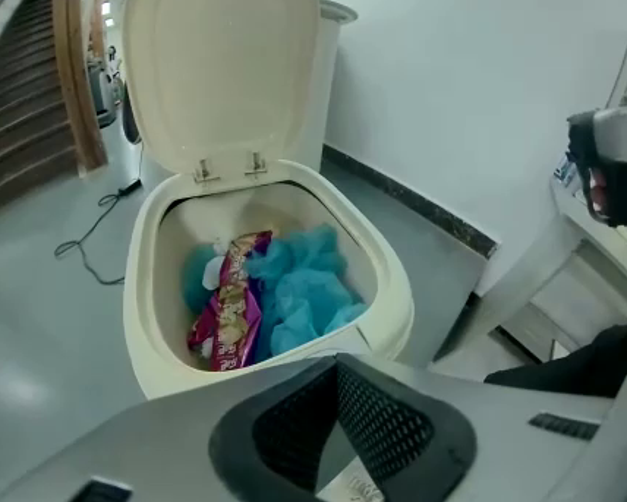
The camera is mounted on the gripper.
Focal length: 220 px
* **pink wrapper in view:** YES
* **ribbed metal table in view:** NO
